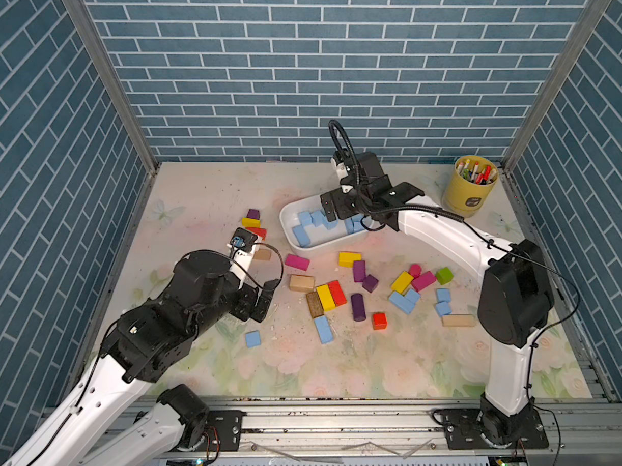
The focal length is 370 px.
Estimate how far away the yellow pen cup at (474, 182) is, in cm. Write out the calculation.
Endpoints: (474, 154), (474, 211)
True span ≈ 15.8 cm
Span in the image = 211 - 154 = 57 px
Depth = focal length × true span / span in the image = 370 × 15.8 / 57 = 102.6 cm
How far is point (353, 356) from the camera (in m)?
0.85
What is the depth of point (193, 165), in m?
1.23
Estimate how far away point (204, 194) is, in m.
1.16
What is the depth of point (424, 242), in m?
0.63
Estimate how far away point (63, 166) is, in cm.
83.1
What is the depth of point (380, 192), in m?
0.71
